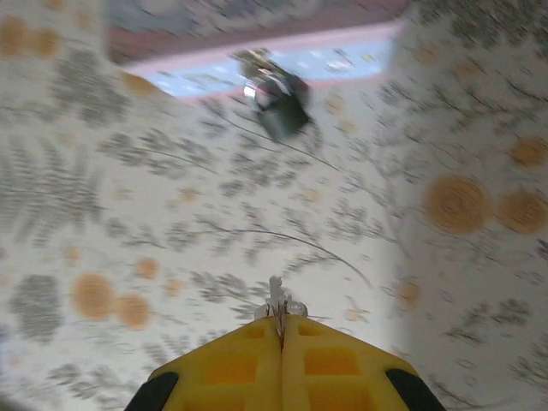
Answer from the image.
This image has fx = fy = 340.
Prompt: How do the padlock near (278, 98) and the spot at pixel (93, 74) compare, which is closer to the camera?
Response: The padlock near (278, 98), it seems.

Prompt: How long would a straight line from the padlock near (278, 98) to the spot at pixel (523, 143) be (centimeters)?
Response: About 16.2 centimetres apart.

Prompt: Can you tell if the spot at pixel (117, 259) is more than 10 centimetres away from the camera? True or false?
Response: true

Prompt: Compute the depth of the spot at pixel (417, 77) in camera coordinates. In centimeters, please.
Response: Somewhere near 22.9 centimetres.

